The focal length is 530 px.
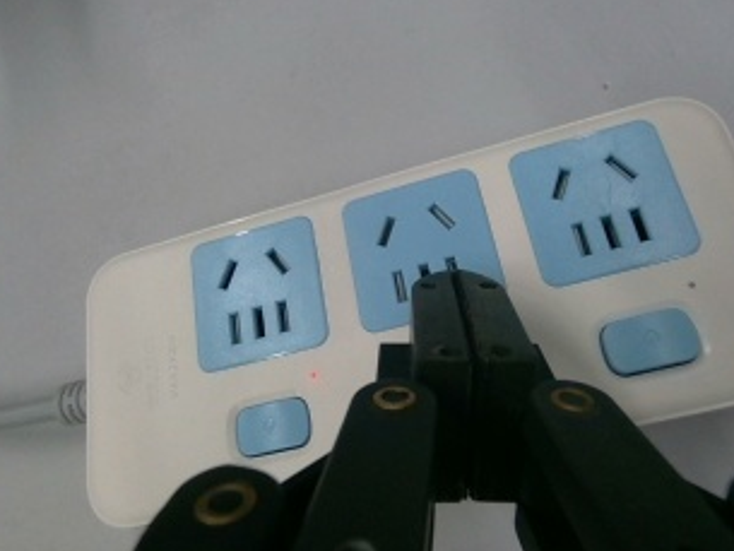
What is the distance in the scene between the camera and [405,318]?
11.9 cm

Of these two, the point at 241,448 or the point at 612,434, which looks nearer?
the point at 612,434

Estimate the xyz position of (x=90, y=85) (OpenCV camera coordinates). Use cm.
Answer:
(-11.0, -7.6, 21.5)

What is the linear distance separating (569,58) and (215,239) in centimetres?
11.9

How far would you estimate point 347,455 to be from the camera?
2.31 inches

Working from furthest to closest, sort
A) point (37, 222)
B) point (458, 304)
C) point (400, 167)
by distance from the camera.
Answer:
point (37, 222) > point (400, 167) > point (458, 304)

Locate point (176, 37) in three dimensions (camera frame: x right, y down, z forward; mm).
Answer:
(-74, -94, 209)

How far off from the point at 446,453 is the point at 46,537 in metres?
0.150

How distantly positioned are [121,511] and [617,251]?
12.8 centimetres

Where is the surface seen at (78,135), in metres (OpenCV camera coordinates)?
(-0.111, -0.054, 0.208)

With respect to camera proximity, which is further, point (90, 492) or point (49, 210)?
point (49, 210)

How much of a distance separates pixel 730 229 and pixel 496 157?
0.053m

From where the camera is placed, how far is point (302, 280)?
0.129m

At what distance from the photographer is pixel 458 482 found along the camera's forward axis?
0.073 m

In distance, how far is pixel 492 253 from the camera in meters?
0.118

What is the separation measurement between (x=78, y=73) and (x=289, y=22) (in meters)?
0.093

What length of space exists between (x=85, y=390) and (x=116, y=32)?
15.2 cm

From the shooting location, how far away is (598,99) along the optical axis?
5.98 inches

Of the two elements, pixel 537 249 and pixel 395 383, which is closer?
pixel 395 383

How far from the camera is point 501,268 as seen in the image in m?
0.116

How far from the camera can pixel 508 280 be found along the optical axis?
0.115 metres

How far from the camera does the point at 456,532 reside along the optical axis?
13.0cm

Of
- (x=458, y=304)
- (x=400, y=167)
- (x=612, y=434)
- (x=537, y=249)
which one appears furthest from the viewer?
(x=400, y=167)
